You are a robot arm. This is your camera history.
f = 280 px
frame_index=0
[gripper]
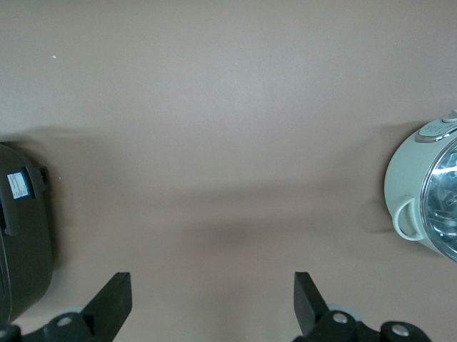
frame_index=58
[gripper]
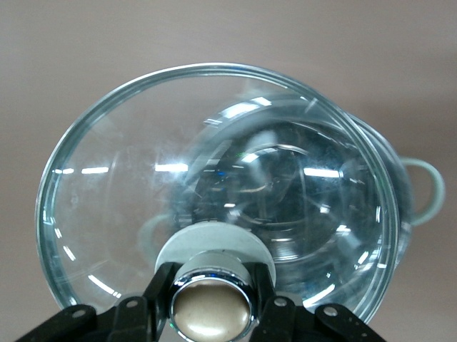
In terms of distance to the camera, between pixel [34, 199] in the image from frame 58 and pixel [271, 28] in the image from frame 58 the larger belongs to pixel [34, 199] in the image from frame 58.
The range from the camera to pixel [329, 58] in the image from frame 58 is 0.345 metres.
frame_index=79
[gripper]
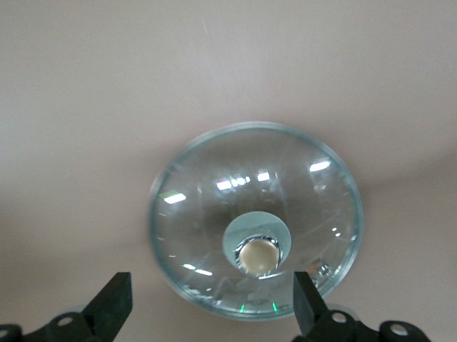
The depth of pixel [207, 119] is 0.289 metres.
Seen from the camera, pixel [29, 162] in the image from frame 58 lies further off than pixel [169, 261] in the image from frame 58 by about 0.241 metres.
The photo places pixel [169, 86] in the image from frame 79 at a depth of 0.282 metres.
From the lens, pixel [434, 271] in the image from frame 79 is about 0.324 metres away.
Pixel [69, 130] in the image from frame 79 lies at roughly 0.294 metres from the camera.
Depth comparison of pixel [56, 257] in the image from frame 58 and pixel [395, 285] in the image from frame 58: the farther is pixel [395, 285] in the image from frame 58.
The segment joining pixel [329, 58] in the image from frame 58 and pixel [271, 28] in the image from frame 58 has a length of 0.083 metres.
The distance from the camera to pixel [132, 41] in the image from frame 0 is 0.528 metres.
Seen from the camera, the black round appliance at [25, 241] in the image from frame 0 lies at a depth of 0.500 metres.
